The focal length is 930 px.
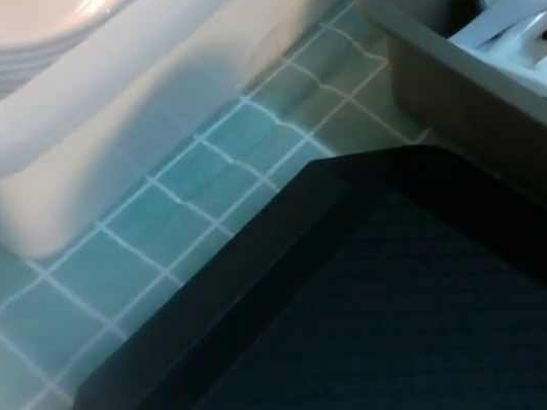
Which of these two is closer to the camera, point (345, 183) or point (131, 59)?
point (131, 59)

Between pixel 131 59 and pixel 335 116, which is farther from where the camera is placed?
pixel 335 116

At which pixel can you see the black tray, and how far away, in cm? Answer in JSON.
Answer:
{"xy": [170, 343], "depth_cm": 42.8}

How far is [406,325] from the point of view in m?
0.469

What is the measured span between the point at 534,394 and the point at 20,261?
0.265 m

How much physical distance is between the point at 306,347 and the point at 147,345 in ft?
0.264

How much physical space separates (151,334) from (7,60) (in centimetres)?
14.2

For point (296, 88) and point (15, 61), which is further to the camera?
point (296, 88)

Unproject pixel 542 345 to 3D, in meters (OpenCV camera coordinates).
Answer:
(0.134, 0.070, 0.467)

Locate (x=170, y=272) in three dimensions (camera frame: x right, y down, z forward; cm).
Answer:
(-5.3, 3.5, 48.1)

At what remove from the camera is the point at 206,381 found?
44.0 cm

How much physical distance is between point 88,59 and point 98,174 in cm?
9.8

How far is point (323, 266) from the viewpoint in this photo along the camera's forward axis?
48.4 cm

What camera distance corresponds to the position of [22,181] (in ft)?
1.303

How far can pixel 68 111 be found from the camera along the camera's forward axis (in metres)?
0.357

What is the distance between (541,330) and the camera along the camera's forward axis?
18.56 inches

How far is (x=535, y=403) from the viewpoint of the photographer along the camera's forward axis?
1.475ft

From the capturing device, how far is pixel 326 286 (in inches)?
18.83
